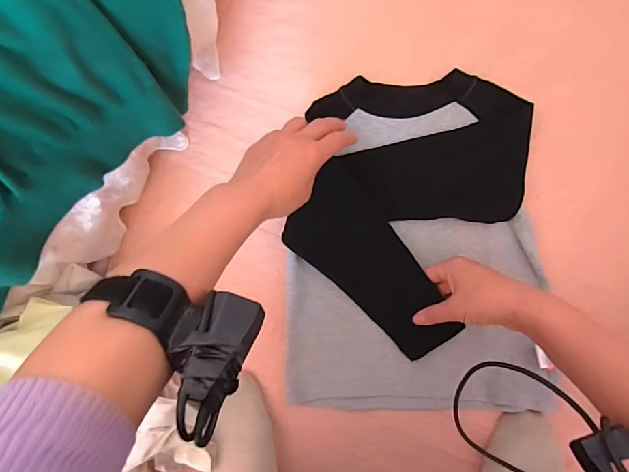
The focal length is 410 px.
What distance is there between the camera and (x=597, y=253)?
0.475 m

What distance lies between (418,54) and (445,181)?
16.0 cm

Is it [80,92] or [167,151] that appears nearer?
[80,92]

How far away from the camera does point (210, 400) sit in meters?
0.241

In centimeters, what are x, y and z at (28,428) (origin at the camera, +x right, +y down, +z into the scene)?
(-12.8, 8.6, 18.2)

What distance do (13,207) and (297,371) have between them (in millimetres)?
326

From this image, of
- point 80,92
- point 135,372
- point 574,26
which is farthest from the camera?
point 574,26

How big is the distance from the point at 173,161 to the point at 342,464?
421mm

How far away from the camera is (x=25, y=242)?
36.9 centimetres

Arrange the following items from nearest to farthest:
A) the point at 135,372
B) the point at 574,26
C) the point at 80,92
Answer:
the point at 135,372, the point at 80,92, the point at 574,26

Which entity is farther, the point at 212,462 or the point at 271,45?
the point at 271,45

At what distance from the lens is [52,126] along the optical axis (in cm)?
34.4

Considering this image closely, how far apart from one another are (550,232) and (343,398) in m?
0.313

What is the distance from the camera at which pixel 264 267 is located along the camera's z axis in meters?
0.494

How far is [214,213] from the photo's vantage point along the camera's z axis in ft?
1.009

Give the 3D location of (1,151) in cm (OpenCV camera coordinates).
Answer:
(-24.5, -6.6, 31.8)

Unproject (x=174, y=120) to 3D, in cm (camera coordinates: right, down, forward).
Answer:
(-14.8, -12.2, 43.1)

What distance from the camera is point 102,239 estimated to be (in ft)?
1.547

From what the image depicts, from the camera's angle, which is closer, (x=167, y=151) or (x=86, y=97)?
(x=86, y=97)

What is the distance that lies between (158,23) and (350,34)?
0.237m

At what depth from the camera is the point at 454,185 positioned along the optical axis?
46.8 centimetres

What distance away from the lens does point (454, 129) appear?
0.476 meters

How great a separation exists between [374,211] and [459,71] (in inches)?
7.67
